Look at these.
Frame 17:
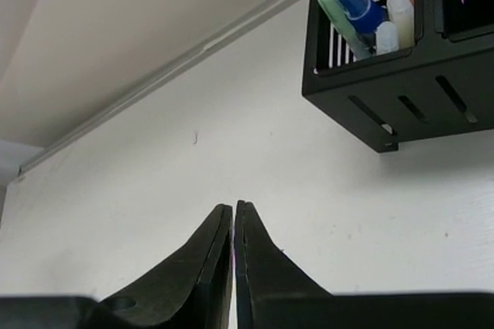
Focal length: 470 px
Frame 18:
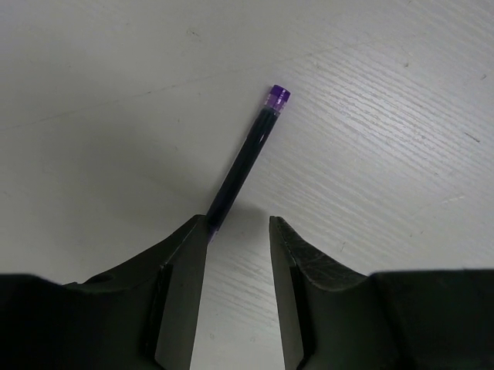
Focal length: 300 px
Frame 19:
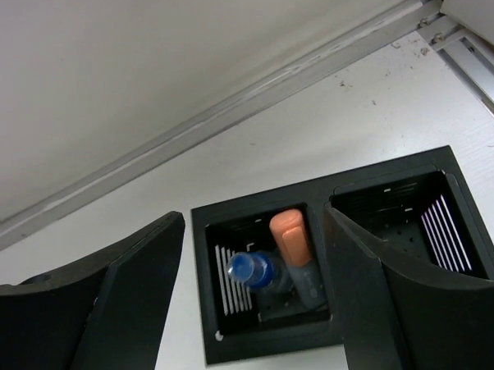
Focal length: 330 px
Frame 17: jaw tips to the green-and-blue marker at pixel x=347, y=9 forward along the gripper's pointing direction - 203 mm
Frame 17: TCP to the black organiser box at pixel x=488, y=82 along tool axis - 141 mm
